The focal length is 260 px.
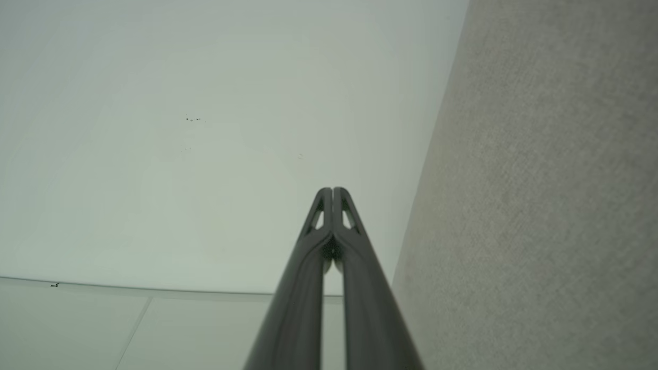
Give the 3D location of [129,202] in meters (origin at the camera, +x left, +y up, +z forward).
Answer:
(0.567, -0.051, 0.730)

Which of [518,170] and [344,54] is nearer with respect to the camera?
[518,170]

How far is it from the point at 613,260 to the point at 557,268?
3.4 cm

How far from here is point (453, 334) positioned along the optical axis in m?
0.278

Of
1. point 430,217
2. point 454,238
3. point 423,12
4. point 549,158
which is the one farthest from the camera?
point 423,12

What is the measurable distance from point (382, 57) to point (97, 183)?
0.808m

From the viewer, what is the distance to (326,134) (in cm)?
61.1

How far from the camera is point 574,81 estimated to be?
0.143 meters

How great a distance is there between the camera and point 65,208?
754 millimetres

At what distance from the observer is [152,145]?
2.082ft

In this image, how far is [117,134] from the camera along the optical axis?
620 mm

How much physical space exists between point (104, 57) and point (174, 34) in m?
0.171

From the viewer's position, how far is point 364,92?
21.64 inches

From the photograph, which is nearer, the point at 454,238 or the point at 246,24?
the point at 454,238

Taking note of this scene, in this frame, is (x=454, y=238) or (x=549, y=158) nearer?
(x=549, y=158)

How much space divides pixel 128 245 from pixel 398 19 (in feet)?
3.194

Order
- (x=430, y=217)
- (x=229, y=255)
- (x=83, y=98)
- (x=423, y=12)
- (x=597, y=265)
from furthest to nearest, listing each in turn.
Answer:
(x=229, y=255) > (x=83, y=98) > (x=423, y=12) > (x=430, y=217) > (x=597, y=265)

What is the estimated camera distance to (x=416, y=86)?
21.16 inches

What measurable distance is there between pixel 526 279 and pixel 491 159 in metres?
0.098

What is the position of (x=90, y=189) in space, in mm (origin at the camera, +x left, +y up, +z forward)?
(673, -14, 716)

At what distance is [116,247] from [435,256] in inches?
37.91

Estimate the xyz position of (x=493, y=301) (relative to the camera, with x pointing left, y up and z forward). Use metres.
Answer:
(-0.137, -0.097, 0.213)

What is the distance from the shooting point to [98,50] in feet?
1.686
